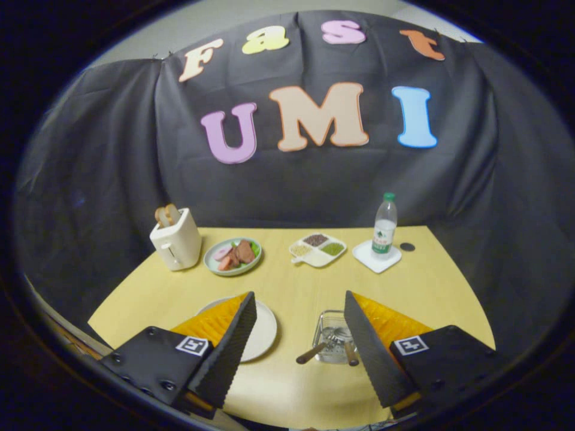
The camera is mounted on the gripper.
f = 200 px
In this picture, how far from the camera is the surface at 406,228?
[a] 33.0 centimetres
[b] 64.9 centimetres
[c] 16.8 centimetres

b

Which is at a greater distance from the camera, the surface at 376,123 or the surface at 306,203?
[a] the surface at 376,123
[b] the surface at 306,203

b

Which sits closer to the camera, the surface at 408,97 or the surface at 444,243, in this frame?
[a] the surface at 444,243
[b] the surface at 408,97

b

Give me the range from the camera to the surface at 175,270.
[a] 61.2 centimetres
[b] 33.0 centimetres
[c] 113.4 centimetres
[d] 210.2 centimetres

a

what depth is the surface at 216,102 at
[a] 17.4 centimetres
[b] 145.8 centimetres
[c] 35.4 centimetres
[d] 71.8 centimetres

d

